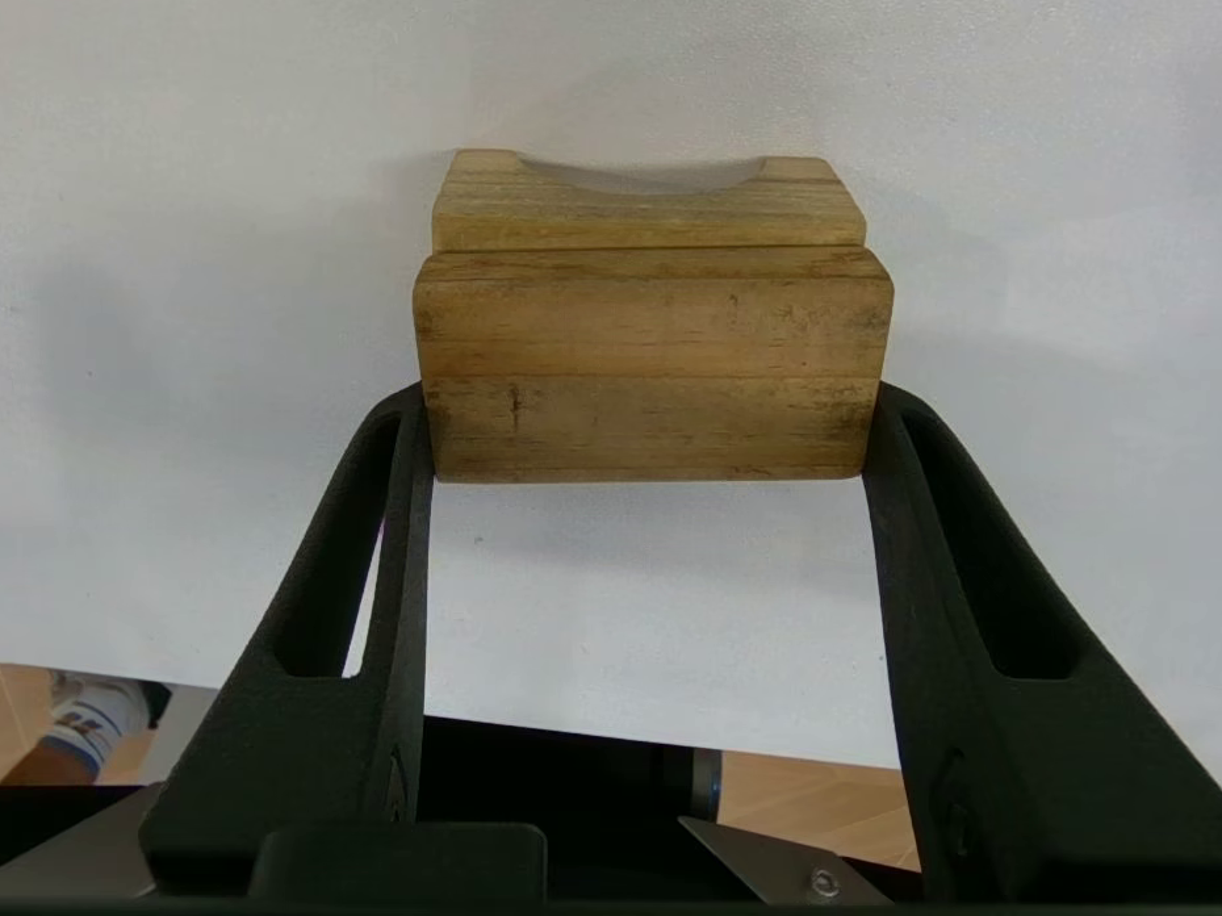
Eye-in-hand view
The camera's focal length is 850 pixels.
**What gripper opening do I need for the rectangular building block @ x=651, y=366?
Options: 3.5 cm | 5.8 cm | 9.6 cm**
3.5 cm

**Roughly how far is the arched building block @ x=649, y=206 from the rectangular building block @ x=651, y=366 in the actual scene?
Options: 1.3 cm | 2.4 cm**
2.4 cm

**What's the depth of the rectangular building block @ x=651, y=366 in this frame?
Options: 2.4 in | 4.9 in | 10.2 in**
4.9 in

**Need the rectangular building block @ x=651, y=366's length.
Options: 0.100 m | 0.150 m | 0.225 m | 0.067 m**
0.067 m

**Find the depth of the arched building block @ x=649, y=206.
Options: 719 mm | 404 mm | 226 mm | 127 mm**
127 mm

